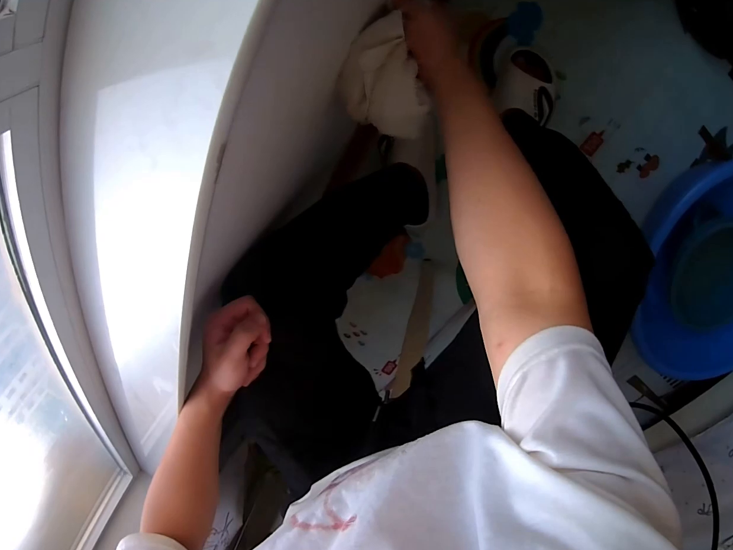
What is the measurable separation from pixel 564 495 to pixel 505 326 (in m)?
0.124

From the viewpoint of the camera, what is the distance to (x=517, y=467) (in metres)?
0.169

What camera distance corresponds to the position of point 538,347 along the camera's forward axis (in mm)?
199

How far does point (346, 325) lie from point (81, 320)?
821 millimetres

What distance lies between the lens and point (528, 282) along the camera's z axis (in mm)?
236

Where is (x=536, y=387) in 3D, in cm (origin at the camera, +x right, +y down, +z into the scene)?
(10.1, 6.4, 18.9)

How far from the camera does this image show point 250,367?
0.340 meters

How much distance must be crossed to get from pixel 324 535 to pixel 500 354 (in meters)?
0.174

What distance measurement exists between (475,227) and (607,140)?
0.559 meters

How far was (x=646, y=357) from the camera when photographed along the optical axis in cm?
60.6

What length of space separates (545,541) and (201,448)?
1.059 feet

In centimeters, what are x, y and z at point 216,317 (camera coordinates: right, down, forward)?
(-14.7, 4.0, 33.4)

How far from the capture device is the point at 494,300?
9.92 inches

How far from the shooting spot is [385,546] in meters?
0.160

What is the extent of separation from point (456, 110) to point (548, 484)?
286 mm

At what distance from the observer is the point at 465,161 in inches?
10.97

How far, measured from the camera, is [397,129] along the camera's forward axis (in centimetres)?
35.0

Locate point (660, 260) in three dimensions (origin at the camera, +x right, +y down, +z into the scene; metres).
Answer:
(0.590, -0.044, 0.549)
